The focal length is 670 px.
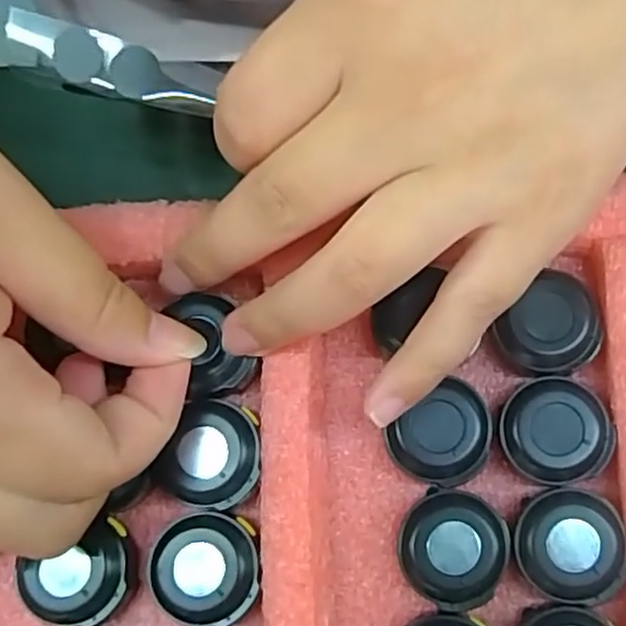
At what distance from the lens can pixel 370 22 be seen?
0.470 feet

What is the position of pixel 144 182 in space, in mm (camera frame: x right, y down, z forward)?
(-58, -45, 253)

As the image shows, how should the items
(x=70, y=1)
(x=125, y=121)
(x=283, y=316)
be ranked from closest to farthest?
(x=283, y=316), (x=125, y=121), (x=70, y=1)

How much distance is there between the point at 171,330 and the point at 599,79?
4.70 inches

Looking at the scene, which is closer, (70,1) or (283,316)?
(283,316)

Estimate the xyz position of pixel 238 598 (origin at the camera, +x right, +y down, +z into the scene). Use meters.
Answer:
(-0.019, 0.076, 0.173)

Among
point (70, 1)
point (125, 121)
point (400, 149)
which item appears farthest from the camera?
point (70, 1)

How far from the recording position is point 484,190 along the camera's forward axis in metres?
0.152

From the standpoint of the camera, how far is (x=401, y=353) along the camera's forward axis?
166 millimetres

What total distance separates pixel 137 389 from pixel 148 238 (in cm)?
5.0

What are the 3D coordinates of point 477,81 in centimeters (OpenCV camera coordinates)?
(3.5, -4.9, 14.4)

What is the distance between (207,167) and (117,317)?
102 millimetres

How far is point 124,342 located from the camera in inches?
6.65

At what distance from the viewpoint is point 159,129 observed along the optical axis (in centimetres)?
25.2

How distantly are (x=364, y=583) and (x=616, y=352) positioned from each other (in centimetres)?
9.5

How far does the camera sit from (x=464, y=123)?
145mm

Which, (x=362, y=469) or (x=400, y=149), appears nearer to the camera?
(x=400, y=149)

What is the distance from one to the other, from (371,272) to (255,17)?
19.0 centimetres

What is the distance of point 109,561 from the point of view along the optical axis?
7.15 inches

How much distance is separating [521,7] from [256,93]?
0.197 feet

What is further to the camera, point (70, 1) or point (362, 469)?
point (70, 1)

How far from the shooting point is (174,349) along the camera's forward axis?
0.176 m

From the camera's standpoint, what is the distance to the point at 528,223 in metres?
0.157
